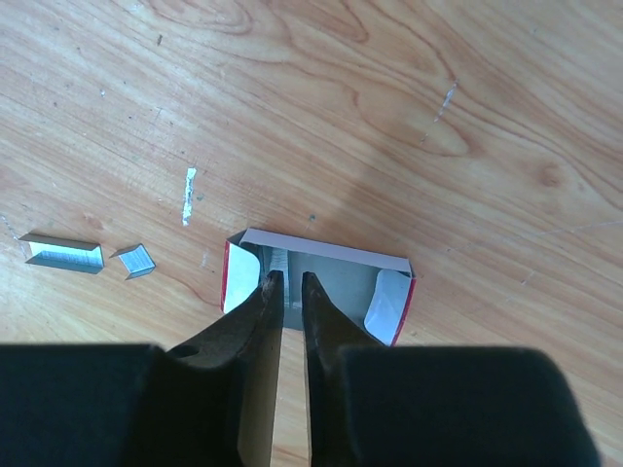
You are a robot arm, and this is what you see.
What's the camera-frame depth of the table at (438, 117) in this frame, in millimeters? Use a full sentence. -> The table at (438, 117) appears at a camera distance of 129 mm.
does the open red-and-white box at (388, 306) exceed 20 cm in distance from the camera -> nope
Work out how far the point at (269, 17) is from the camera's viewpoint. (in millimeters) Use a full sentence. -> Along the camera's viewing axis, the point at (269, 17) is 121 mm out.
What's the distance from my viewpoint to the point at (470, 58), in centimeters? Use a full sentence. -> From where the picture was taken, the point at (470, 58) is about 12.0 cm away.
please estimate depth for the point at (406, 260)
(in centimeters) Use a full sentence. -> The range from the camera to the point at (406, 260) is 15.5 cm.
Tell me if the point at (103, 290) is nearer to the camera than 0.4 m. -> yep
